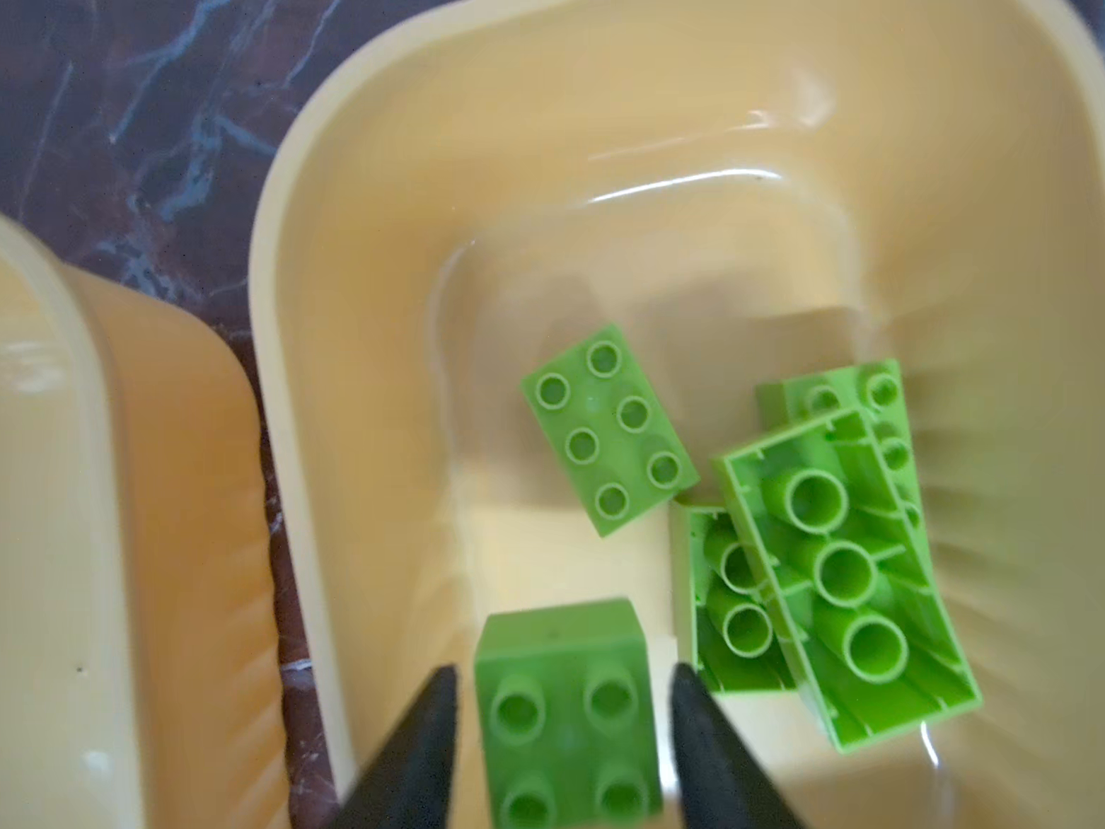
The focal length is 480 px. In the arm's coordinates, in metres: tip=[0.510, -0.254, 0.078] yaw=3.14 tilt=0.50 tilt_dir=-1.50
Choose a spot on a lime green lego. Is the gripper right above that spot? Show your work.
Lime green lego: pixel (567, 719)
Spot straight below the gripper: (559, 698)
Offset right in the image ≈ 0.002 m
Offset up in the image ≈ 0.003 m
Image right, in the arm's axes = (cos(yaw), sin(yaw)) = (cos(3.14), sin(3.14)) = (-1.000, 0.002)
Image up, in the arm's axes = (-sin(yaw), cos(yaw)) = (-0.002, -1.000)
Move = offset right × image right + offset up × image up = 0.002 × (-1.000, 0.002) + 0.003 × (-0.002, -1.000) = (-0.002, -0.003) m
New position = tip + move = (0.510, -0.254) + (-0.002, -0.003) = (0.508, -0.257) m
Length of the move = √((-0.002)² + (-0.003)²) = 0.004 m
Lined up (within 0.02 m)? 0.004 < 0.02, so yes
